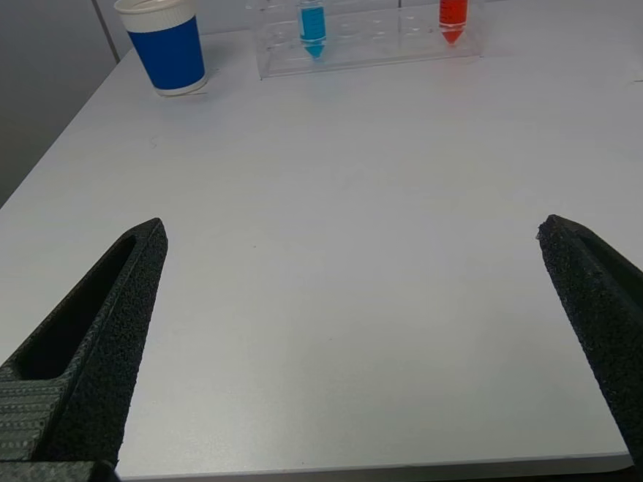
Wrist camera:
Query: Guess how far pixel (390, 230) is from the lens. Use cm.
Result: ~30.9cm.
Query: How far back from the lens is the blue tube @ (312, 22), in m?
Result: ~0.495m.
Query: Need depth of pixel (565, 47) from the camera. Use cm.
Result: ~48.5cm.
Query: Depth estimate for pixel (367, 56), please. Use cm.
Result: ~51.4cm.
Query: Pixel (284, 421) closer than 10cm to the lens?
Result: Nope.
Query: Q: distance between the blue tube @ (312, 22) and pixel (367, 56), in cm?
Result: ~6.9cm.
